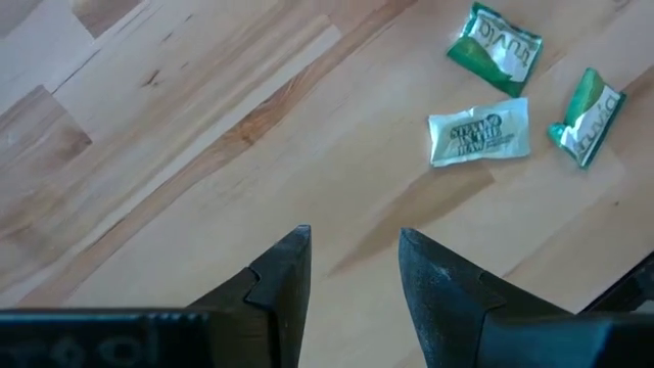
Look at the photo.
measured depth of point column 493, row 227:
203 mm.
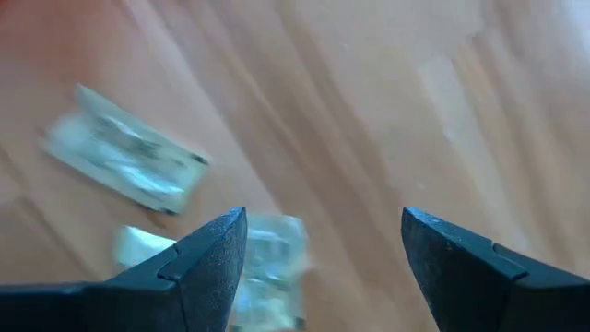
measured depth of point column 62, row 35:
129 mm.
